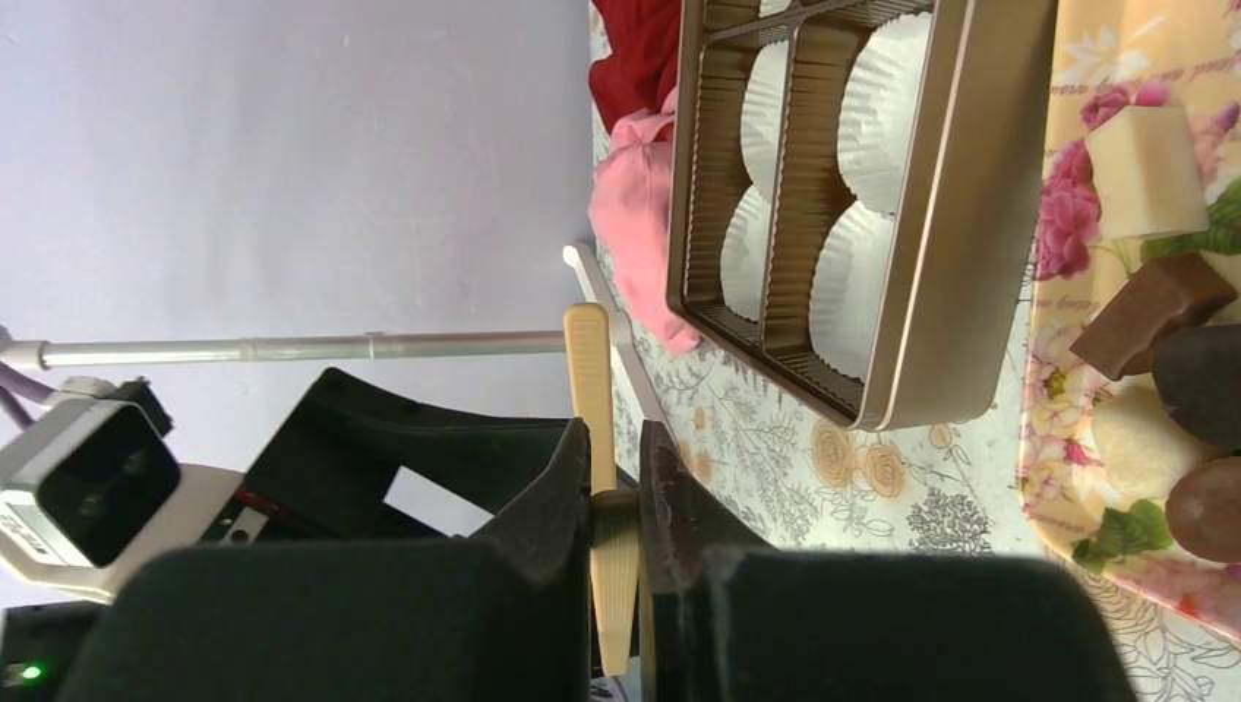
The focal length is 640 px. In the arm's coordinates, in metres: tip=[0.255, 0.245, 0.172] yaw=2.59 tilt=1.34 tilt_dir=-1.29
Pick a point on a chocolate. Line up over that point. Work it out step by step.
Chocolate: pixel (1203, 500)
Where the gripper would land: (1122, 388)
Offset right in the image ≈ 0.034 m
Offset up in the image ≈ -0.023 m
Image right, in the arm's axes = (cos(yaw), sin(yaw)) = (cos(2.59), sin(2.59)) = (-0.852, 0.524)
Image up, in the arm's axes = (-sin(yaw), cos(yaw)) = (-0.524, -0.852)
Move = offset right × image right + offset up × image up = 0.034 × (-0.852, 0.524) + (-0.023) × (-0.524, -0.852) = (-0.017, 0.037) m
Target = tip + move = (0.255, 0.245) + (-0.017, 0.037) = (0.238, 0.282) m
Length of the move = √((-0.017)² + 0.037²) = 0.041 m
Lined up already (within 0.02 m)? 0.041 ≥ 0.02, so no
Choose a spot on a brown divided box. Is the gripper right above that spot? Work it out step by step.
Brown divided box: pixel (968, 212)
Where the gripper would land: (1122, 388)
Offset right in the image ≈ -0.037 m
Offset up in the image ≈ 0.056 m
Image right, in the arm's axes = (cos(yaw), sin(yaw)) = (cos(2.59), sin(2.59)) = (-0.852, 0.524)
Image up, in the arm's axes = (-sin(yaw), cos(yaw)) = (-0.524, -0.852)
Move = offset right × image right + offset up × image up = -0.037 × (-0.852, 0.524) + 0.056 × (-0.524, -0.852) = (0.002, -0.067) m
Target = tip + move = (0.255, 0.245) + (0.002, -0.067) = (0.257, 0.178) m
Length of the move = √(0.002² + (-0.067)²) = 0.067 m
Lined up (within 0.02 m)? 0.067 ≥ 0.02, so no
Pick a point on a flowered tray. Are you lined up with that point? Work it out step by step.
Flowered tray: pixel (1143, 51)
Where the gripper would land: (1122, 388)
Offset right in the image ≈ -0.005 m (as if seen from straight overhead; perspective puts the point's pixel right of the landing spot)
Offset up in the image ≈ 0.101 m
Image right, in the arm's axes = (cos(yaw), sin(yaw)) = (cos(2.59), sin(2.59)) = (-0.852, 0.524)
Image up, in the arm's axes = (-sin(yaw), cos(yaw)) = (-0.524, -0.852)
Move = offset right × image right + offset up × image up = -0.005 × (-0.852, 0.524) + 0.101 × (-0.524, -0.852) = (-0.049, -0.089) m
Target = tip + move = (0.255, 0.245) + (-0.049, -0.089) = (0.206, 0.156) m
Length of the move = √((-0.049)² + (-0.089)²) = 0.102 m
Lined up (within 0.02 m)? 0.102 ≥ 0.02, so no
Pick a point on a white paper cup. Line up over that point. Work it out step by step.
White paper cup: pixel (886, 79)
Where the gripper would land: (1122, 388)
Offset right in the image ≈ -0.108 m
Offset up in the image ≈ 0.119 m
Image right, in the arm's axes = (cos(yaw), sin(yaw)) = (cos(2.59), sin(2.59)) = (-0.852, 0.524)
Image up, in the arm's axes = (-sin(yaw), cos(yaw)) = (-0.524, -0.852)
Move = offset right × image right + offset up × image up = -0.108 × (-0.852, 0.524) + 0.119 × (-0.524, -0.852) = (0.030, -0.158) m
Target = tip + move = (0.255, 0.245) + (0.030, -0.158) = (0.285, 0.087) m
Length of the move = √(0.030² + (-0.158)²) = 0.161 m
Lined up already (within 0.02 m)? 0.161 ≥ 0.02, so no
